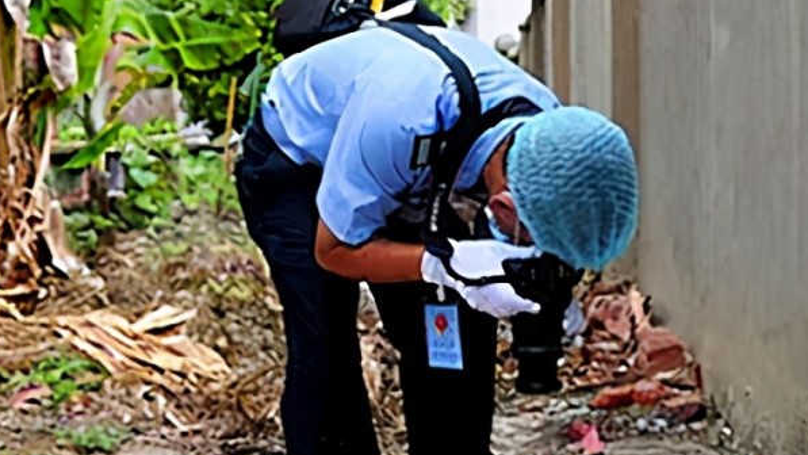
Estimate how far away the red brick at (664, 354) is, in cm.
391.6
